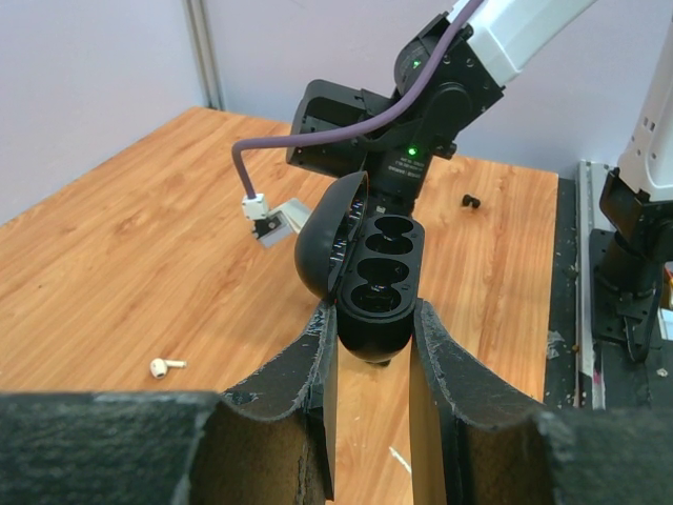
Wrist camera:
camera depth of the surface at [485, 412]	63 millimeters
the surface at [606, 231] rearward offset from the surface at [451, 317]	91 millimeters
depth of the surface at [561, 225]	636 millimeters
3D dist the surface at [451, 317] to the surface at [63, 72]	630 millimeters
Euclidean distance the surface at [561, 225] to the surface at [606, 231]	65 millimeters
